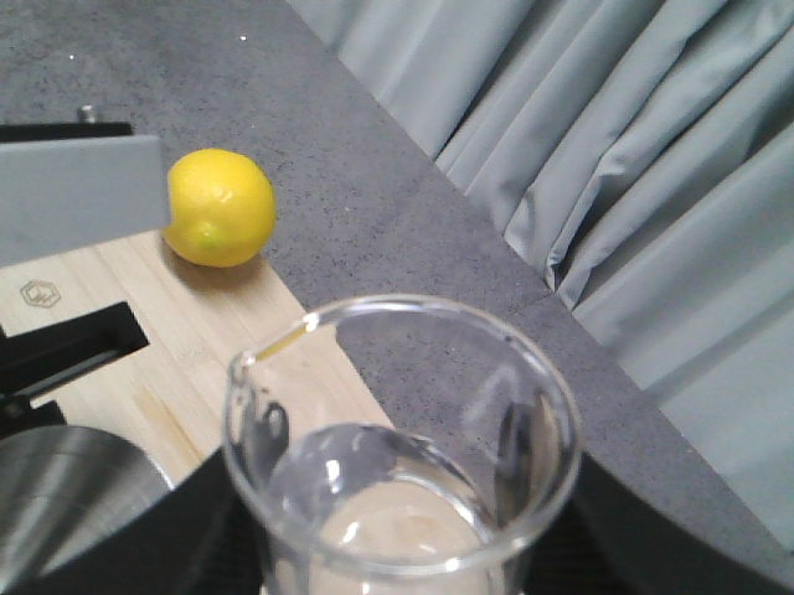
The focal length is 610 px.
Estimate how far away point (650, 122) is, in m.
0.54
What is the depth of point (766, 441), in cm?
56.6
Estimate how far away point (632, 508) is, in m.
0.08
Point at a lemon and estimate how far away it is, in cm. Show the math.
Pixel: (218, 191)
Opposite edges: (215, 265), (226, 150)
Apparent size = sqrt((226 - 215)^2 + (265 - 150)^2) = 116 px
True size ≈ 6.8 cm
Depth = focal length * true size / apparent size = 610 * 6.8 / 116 = 35.8 cm
